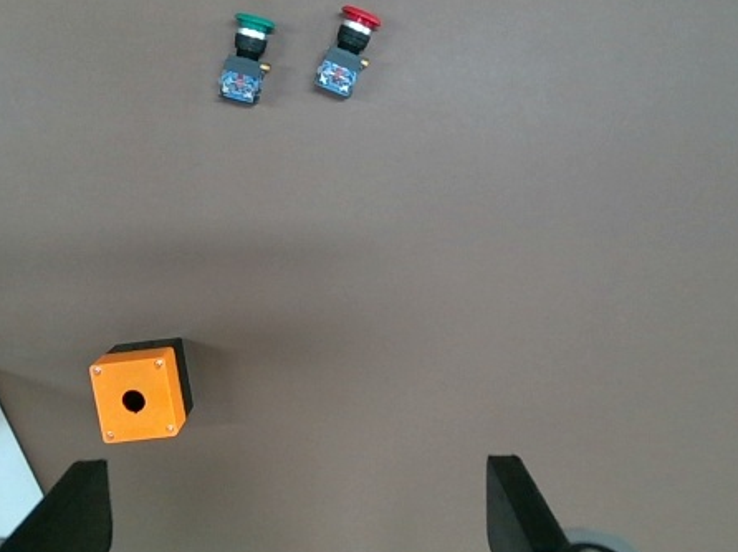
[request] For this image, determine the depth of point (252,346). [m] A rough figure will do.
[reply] Roughly 0.65 metres.
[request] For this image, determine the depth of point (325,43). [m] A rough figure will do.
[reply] Roughly 0.59 metres.
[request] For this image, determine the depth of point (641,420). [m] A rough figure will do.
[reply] Roughly 0.68 metres.
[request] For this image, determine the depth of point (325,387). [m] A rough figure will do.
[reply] Roughly 0.67 metres.
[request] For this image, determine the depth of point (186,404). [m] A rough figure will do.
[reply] Roughly 0.64 metres.
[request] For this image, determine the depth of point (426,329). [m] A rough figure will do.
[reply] Roughly 0.65 metres.
